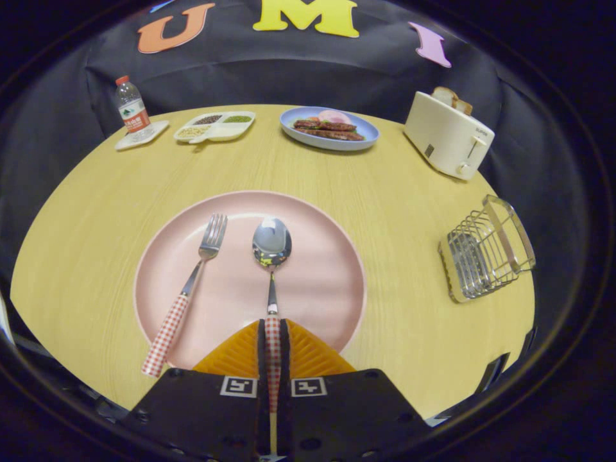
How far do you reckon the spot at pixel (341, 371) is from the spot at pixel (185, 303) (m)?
0.134 m

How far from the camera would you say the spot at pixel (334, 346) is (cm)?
13.3 cm

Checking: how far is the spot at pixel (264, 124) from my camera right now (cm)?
39.3 cm

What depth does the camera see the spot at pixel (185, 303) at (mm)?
138 mm

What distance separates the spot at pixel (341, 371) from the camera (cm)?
7.1 cm

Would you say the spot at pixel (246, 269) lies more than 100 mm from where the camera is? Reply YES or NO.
YES

